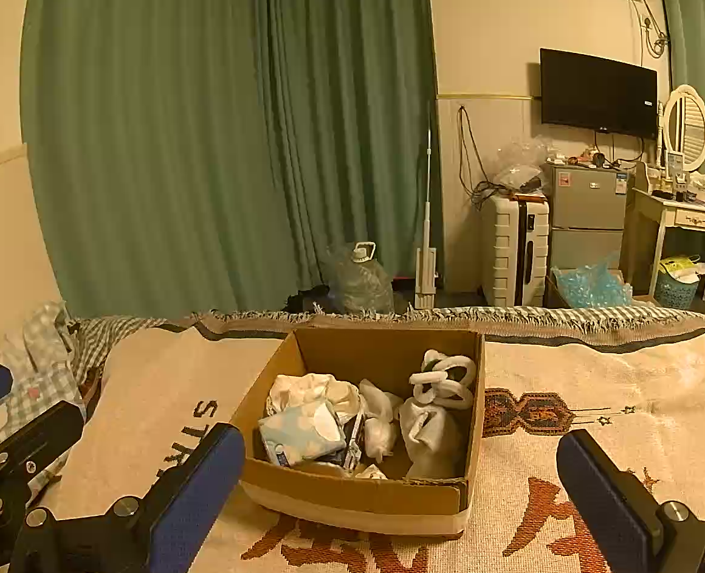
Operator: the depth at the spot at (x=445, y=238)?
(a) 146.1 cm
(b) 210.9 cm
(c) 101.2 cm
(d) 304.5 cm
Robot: b
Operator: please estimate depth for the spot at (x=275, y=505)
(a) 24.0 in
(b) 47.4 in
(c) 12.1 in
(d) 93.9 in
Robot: c
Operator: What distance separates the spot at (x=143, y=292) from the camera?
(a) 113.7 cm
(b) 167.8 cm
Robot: a
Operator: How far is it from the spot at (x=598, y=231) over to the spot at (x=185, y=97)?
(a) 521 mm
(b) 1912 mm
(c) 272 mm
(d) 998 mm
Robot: b
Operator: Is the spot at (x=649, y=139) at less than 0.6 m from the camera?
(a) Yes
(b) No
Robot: b
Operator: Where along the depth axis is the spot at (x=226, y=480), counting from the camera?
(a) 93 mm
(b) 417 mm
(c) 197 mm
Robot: a
